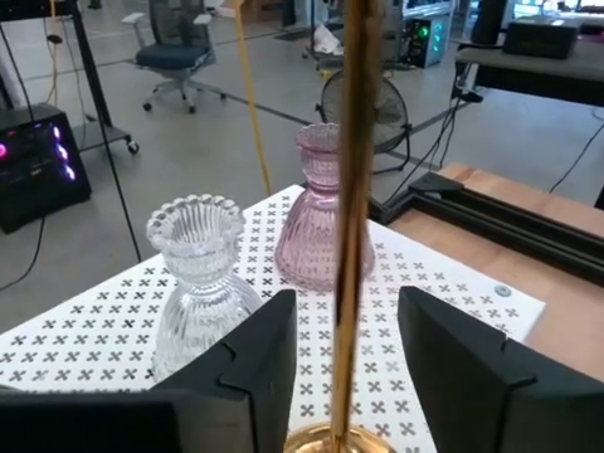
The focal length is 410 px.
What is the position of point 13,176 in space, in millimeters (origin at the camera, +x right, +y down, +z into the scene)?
(-1383, -238, 1948)

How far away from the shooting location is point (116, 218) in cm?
208.2

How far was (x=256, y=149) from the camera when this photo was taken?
2.735 meters

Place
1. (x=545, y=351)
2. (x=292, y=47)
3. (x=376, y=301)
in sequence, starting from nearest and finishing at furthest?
1. (x=376, y=301)
2. (x=545, y=351)
3. (x=292, y=47)

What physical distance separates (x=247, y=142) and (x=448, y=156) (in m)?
1.347

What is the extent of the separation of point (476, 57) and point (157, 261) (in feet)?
2.469

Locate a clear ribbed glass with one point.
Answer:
(196, 290)

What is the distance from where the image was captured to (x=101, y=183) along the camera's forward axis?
7.795ft

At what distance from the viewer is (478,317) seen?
9.30 inches

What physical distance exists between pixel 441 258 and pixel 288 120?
9.855ft

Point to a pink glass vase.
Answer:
(329, 215)

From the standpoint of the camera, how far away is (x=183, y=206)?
172 mm

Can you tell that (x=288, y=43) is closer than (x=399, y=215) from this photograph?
No

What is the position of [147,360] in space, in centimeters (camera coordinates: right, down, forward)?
(-8.0, 7.0, 21.2)

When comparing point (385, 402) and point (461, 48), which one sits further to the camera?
point (461, 48)

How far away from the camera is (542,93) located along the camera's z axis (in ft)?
2.425

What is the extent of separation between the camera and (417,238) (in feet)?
1.731

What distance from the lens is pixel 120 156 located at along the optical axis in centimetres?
265.2

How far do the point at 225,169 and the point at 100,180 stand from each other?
2.413 feet
